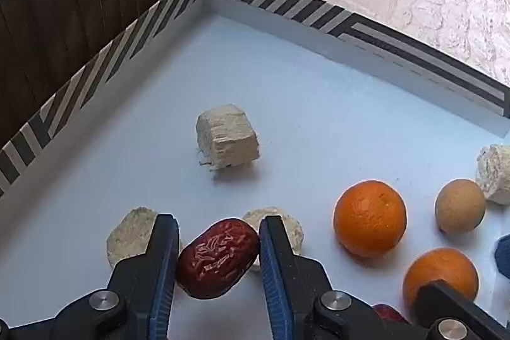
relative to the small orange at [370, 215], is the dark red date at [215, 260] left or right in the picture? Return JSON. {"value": "left"}
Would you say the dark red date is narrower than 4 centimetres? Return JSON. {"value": true}
